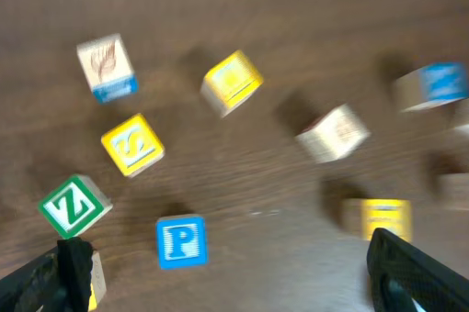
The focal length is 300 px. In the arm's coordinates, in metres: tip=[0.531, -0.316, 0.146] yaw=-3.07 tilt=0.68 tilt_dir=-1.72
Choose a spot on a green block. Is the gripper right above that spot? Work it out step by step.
Green block: pixel (75, 206)
Going straight down, the gripper lands at: (190, 228)
Error right in the picture ≈ -0.076 m
Error up in the picture ≈ 0.014 m
Picture right, in the arm's axes = (cos(yaw), sin(yaw)) = (cos(-3.07), sin(-3.07)) = (-0.997, -0.072)
Picture up, in the arm's axes = (-sin(yaw), cos(yaw)) = (0.072, -0.997)
Move = error right × picture right + error up × picture up = -0.076 × (-0.997, -0.072) + 0.014 × (0.072, -0.997) = (0.077, -0.008) m
Target = tip + move = (0.531, -0.316) + (0.077, -0.008) = (0.608, -0.324) m
Length of the move = √(0.077² + (-0.008)²) = 0.077 m
Lined up (within 0.02 m)? 0.077 ≥ 0.02, so no
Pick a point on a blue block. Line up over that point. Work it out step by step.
Blue block: pixel (181, 241)
Going straight down, the gripper lands at: (190, 228)
Error right in the picture ≈ -0.006 m
Error up in the picture ≈ -0.009 m
Picture right, in the arm's axes = (cos(yaw), sin(yaw)) = (cos(-3.07), sin(-3.07)) = (-0.997, -0.072)
Picture up, in the arm's axes = (-sin(yaw), cos(yaw)) = (0.072, -0.997)
Move = error right × picture right + error up × picture up = -0.006 × (-0.997, -0.072) + (-0.009) × (0.072, -0.997) = (0.005, 0.009) m
Target = tip + move = (0.531, -0.316) + (0.005, 0.009) = (0.536, -0.307) m
Length of the move = √(0.005² + 0.009²) = 0.010 m
Lined up already (within 0.02 m)? 0.010 < 0.02, so yes
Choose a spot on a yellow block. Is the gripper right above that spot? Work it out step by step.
Yellow block: pixel (131, 142)
Going straight down, the gripper lands at: (190, 228)
Error right in the picture ≈ -0.044 m
Error up in the picture ≈ 0.059 m
Picture right, in the arm's axes = (cos(yaw), sin(yaw)) = (cos(-3.07), sin(-3.07)) = (-0.997, -0.072)
Picture up, in the arm's axes = (-sin(yaw), cos(yaw)) = (0.072, -0.997)
Move = error right × picture right + error up × picture up = -0.044 × (-0.997, -0.072) + 0.059 × (0.072, -0.997) = (0.048, -0.056) m
Target = tip + move = (0.531, -0.316) + (0.048, -0.056) = (0.579, -0.372) m
Length of the move = √(0.048² + (-0.056)²) = 0.074 m
Lined up (within 0.02 m)? 0.074 ≥ 0.02, so no
